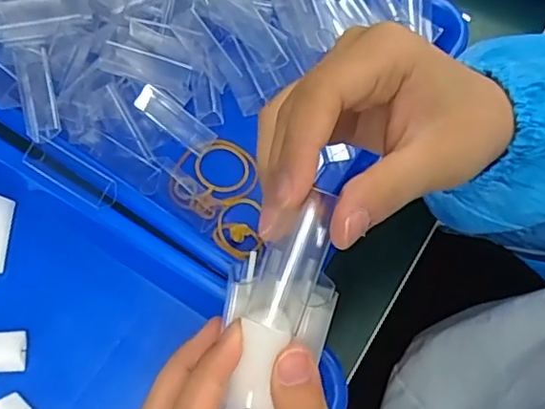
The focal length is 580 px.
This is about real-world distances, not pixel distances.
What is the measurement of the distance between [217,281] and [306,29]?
0.18 metres

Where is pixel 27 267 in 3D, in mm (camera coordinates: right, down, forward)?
(-145, 37, 334)

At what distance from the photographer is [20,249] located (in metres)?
0.34

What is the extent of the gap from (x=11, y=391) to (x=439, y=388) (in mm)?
260

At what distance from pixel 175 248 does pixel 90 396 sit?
9.2 cm

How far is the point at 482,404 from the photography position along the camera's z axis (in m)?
0.35

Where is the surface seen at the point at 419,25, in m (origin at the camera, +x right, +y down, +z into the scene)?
(0.103, -0.126, 0.411)

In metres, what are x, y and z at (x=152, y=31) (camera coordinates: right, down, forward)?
(-0.076, -0.110, 0.363)

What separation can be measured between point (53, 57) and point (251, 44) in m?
0.12

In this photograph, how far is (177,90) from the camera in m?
0.37

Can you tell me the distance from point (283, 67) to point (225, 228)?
0.11 metres

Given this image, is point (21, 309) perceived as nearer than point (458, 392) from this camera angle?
Yes

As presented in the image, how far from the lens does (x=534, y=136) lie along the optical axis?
0.25 metres

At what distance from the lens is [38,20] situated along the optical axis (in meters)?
0.35

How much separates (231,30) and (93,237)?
157 millimetres

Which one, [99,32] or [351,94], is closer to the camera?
[351,94]

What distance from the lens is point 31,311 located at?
1.064ft

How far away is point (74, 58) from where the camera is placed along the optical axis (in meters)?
0.35

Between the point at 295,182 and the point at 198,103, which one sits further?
the point at 198,103

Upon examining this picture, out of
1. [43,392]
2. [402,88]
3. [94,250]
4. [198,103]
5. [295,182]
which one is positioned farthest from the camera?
[198,103]

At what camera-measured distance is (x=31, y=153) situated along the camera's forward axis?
0.34 metres

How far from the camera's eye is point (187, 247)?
1.066ft

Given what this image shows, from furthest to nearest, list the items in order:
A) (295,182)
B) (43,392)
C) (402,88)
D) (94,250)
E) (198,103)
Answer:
1. (198,103)
2. (94,250)
3. (43,392)
4. (402,88)
5. (295,182)
